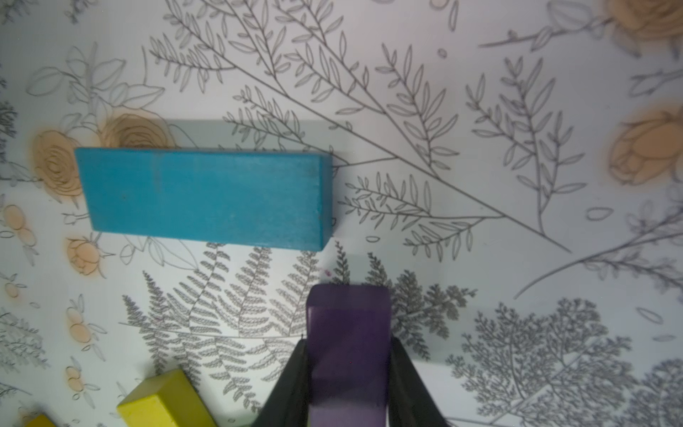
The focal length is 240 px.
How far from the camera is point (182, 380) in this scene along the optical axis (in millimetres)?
117

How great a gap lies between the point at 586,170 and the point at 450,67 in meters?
0.051

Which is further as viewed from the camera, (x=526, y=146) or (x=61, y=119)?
(x=61, y=119)

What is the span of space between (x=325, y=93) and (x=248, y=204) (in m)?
0.043

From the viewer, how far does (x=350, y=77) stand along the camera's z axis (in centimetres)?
7.7

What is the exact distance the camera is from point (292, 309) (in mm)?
101

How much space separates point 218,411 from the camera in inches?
4.77

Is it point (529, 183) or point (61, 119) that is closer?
point (529, 183)

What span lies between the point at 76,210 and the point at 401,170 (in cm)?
14.3

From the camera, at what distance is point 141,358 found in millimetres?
122

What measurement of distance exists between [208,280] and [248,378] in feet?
0.158

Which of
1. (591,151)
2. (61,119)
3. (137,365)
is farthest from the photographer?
(137,365)

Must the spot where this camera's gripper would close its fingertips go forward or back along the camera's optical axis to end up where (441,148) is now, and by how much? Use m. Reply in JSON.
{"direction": "back", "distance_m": 0.017}

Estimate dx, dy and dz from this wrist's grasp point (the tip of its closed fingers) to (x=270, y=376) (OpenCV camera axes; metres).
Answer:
(-0.035, 0.019, 0.015)

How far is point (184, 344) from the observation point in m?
0.115

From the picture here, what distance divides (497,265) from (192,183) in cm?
10.7

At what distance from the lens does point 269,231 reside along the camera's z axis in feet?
0.256

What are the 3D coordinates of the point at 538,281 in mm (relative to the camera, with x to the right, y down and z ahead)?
(67, 21, 82)

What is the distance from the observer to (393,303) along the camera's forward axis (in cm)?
9.3

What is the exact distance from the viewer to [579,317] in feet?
0.272

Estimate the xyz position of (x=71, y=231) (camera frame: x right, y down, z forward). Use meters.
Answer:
(-0.126, 0.007, 0.110)

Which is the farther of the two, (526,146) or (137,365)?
(137,365)

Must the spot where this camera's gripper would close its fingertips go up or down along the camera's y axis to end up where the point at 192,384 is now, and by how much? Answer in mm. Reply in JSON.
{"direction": "down", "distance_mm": 29}

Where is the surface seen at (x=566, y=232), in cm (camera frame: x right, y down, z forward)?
(7.2, 0.5, 7.7)

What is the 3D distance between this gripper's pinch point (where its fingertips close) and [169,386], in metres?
0.087

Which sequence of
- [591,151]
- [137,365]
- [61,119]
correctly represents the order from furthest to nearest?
[137,365], [61,119], [591,151]

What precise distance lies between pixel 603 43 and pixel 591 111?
16 mm
